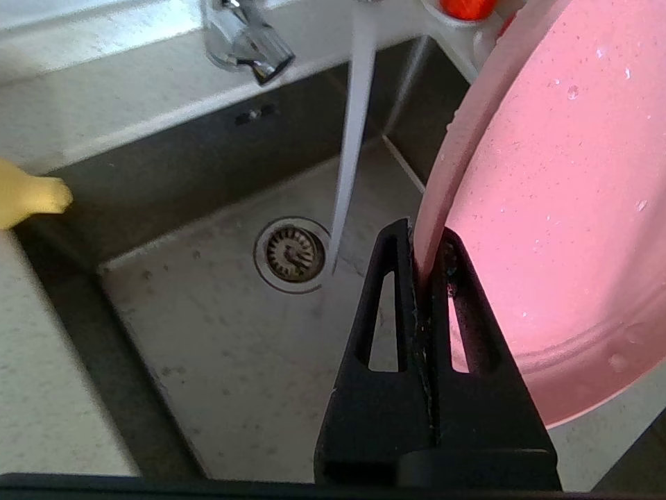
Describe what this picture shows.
A black gripper holds a wet pink dish by its rim beside a stainless steel sink with water running into it.

camera to the tap at x=245, y=38 distance pls
Give it in centimetres. Format: JSON
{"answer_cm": 37.4}

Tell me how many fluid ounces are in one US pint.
One US pint is 16 US fluid ounces.

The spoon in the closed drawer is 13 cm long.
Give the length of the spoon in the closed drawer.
13 cm.

Find the depth of the point at x=163, y=24. Give it in centimetres. Format: JSON
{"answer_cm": 41.8}

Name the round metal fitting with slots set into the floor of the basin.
It is a sink drain with a strainer.

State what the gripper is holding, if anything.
The gripper is holding the rim of a pink dish.

